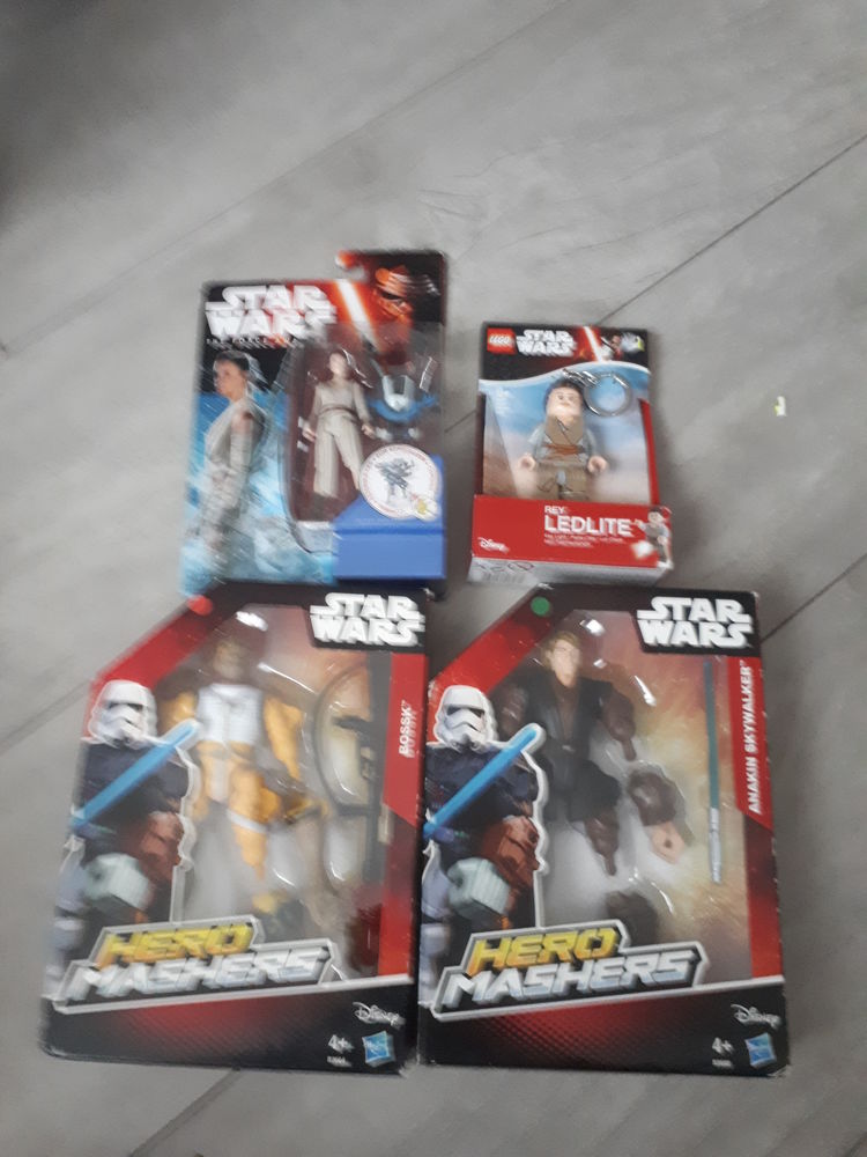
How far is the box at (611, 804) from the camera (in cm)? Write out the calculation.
Opposite edges: (602, 589), (602, 1071)
Actual size ≈ 22.7 cm
Size in the image = 1071 - 589 = 482 px
Focal length ≈ 900 px
Depth = focal length · actual size / size in the image = 900 · 22.7 / 482 = 42.4 cm
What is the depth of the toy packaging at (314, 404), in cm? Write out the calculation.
Opposite edges: (342, 251), (342, 580)
Actual size ≈ 17.8 cm
Size in the image = 580 - 251 = 329 px
Depth = focal length · actual size / size in the image = 900 · 17.8 / 329 = 48.7 cm
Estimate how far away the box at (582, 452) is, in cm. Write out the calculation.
Opposite edges: (570, 325), (570, 580)
Actual size ≈ 13.6 cm
Size in the image = 580 - 325 = 255 px
Depth = focal length · actual size / size in the image = 900 · 13.6 / 255 = 48.0 cm
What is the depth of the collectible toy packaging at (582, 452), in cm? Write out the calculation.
Opposite edges: (570, 324), (570, 581)
Actual size ≈ 13.7 cm
Size in the image = 581 - 324 = 257 px
Depth = focal length · actual size / size in the image = 900 · 13.7 / 257 = 48.0 cm
